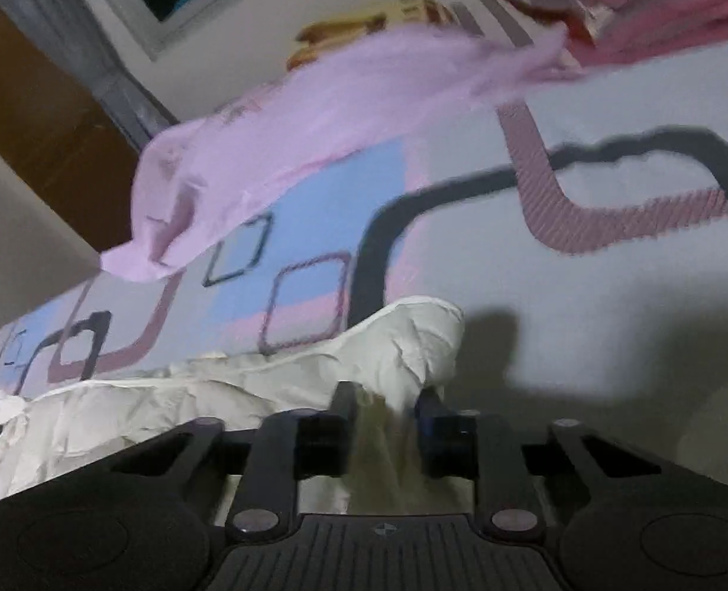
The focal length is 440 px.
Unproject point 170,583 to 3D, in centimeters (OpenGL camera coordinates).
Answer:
(-2.5, -3.6, -4.3)

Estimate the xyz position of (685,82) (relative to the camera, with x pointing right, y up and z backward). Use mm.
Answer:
(215, 146, -216)

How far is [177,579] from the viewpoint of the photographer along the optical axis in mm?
44

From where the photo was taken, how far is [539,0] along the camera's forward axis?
0.907 meters

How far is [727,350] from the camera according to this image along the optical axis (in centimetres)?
13.2

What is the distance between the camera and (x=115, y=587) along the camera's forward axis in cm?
4.0

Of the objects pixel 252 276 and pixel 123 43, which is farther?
pixel 123 43

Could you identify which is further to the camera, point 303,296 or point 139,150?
point 139,150

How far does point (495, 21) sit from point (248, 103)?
0.804m

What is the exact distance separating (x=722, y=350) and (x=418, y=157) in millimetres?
235

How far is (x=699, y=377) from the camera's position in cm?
13.4

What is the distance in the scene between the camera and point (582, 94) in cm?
25.9

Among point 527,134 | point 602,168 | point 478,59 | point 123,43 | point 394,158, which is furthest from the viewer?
point 123,43

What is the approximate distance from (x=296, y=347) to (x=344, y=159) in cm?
17.6

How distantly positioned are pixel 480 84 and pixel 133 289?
1.464 ft

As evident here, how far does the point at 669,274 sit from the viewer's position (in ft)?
0.538

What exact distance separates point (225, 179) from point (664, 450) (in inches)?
20.39

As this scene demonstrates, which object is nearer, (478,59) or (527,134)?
(527,134)

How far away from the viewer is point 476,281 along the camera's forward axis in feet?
0.720

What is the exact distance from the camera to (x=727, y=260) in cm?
14.9

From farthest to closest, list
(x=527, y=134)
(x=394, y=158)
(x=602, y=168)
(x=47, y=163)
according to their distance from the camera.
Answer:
(x=47, y=163) → (x=394, y=158) → (x=527, y=134) → (x=602, y=168)

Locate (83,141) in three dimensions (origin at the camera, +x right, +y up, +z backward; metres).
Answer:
(-1.292, 0.696, -1.647)

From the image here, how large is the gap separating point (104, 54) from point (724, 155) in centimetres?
192.6
